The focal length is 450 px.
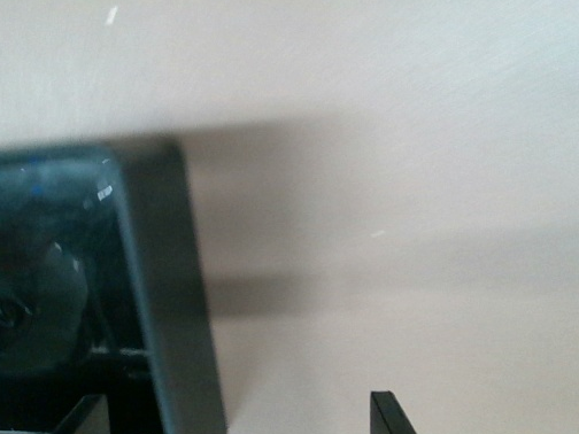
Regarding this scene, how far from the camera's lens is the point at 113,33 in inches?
9.95

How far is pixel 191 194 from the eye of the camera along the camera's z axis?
0.893ft

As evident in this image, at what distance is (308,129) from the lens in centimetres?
25.6

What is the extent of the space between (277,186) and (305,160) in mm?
23

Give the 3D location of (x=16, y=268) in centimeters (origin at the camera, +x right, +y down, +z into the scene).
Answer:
(-18.1, 3.4, 28.3)

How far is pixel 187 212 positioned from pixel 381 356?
0.156 meters

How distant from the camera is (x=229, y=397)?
1.021 feet

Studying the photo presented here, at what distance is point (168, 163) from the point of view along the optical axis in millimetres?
238

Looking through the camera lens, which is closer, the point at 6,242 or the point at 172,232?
the point at 172,232

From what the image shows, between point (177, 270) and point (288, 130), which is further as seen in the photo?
point (288, 130)

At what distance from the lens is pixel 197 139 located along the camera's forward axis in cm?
26.4

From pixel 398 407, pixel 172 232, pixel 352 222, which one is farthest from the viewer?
pixel 352 222

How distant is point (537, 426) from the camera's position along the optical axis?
0.292 metres

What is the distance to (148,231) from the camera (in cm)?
18.9

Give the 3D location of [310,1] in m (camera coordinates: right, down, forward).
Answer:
(0.011, -0.113, 0.238)

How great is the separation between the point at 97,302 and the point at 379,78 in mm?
223

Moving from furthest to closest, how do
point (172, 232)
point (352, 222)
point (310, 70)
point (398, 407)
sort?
point (352, 222), point (310, 70), point (172, 232), point (398, 407)

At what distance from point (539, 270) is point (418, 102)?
0.122 meters

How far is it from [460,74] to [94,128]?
211 millimetres

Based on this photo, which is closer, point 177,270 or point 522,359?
point 177,270

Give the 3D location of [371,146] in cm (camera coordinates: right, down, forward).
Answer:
(4.6, -4.0, 25.5)

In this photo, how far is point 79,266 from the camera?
0.916 feet

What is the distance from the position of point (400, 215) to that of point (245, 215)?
9.3 centimetres
